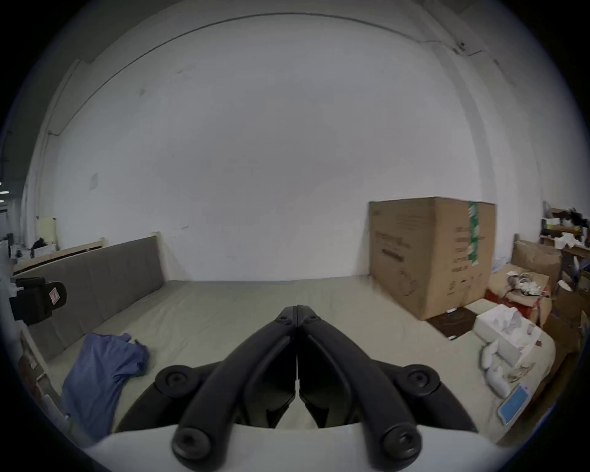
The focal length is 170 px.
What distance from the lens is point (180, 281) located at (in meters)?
1.107

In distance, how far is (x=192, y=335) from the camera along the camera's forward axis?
52.9 cm

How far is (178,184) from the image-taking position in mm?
1023

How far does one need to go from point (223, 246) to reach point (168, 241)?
469 millimetres

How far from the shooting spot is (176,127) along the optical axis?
956mm

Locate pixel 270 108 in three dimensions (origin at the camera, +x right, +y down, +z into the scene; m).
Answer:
(-0.164, -0.864, 0.967)

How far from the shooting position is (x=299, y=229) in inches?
42.81

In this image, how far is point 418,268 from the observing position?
59.3 cm

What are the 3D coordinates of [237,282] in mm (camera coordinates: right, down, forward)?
(-380, 307, 1100)

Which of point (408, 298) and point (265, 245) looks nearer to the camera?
point (408, 298)

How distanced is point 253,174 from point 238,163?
0.403 ft

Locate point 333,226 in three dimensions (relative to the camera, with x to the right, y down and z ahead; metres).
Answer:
(0.243, -0.065, 1.088)

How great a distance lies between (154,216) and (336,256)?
4.514ft

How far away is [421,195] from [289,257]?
1.055 metres

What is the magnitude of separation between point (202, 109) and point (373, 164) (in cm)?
129.6

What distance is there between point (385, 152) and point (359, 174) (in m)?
0.270

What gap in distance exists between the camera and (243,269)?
111.4cm

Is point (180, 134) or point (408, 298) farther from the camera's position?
point (180, 134)

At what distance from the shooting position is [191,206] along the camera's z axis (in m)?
1.049

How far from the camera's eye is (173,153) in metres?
0.986

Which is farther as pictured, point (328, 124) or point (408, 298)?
point (328, 124)
